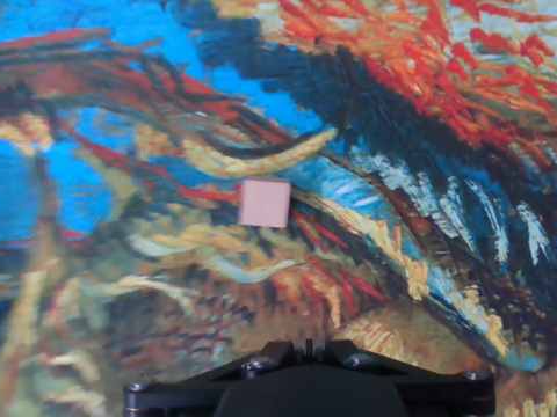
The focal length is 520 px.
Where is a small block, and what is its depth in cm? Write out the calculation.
Location: (265, 191)
Edges: (241, 199), (290, 204)
Span in the image = √((290 - 241)² + (204 - 199)²) = 49 px
Physical span ≈ 3.1 cm
Depth = focal length × physical span / span in the image = 520 × 3.1 / 49 = 32.9 cm
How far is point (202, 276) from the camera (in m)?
0.372
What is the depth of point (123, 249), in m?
0.367
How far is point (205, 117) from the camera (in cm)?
35.6
